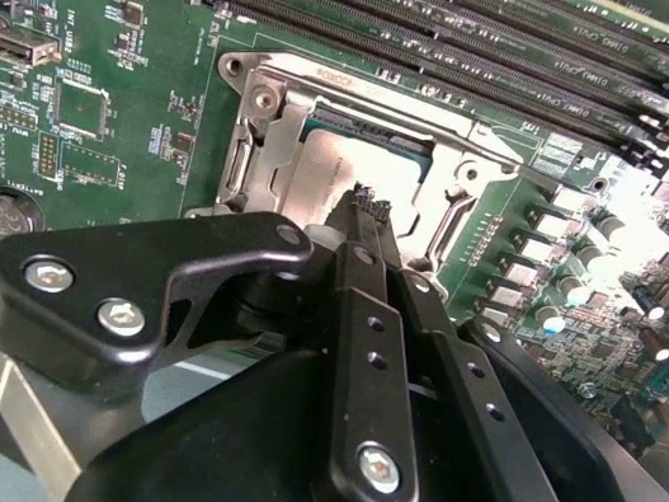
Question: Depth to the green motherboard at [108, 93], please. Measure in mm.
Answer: Approximately 160 mm

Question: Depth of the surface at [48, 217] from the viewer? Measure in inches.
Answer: Approximately 7.2 in

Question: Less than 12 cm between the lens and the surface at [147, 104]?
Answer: No

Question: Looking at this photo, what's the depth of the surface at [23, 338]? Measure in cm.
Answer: Approximately 6.7 cm

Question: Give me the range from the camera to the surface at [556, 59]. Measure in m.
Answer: Approximately 0.148 m

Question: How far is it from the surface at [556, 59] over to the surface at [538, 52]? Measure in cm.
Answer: Approximately 0.6 cm

